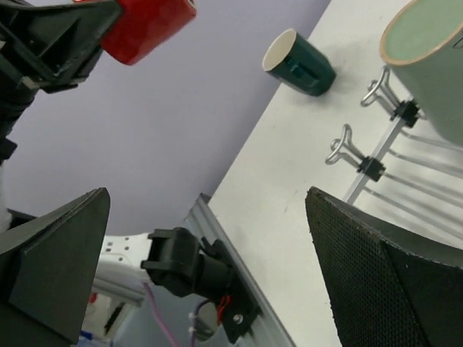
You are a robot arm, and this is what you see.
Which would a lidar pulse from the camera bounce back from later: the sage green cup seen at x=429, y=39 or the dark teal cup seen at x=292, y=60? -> the dark teal cup
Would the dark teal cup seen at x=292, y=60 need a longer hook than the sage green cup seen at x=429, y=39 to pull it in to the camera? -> yes
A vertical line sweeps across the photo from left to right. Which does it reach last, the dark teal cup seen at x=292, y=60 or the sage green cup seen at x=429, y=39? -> the sage green cup
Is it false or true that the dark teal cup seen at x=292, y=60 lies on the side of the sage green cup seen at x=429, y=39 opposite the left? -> false
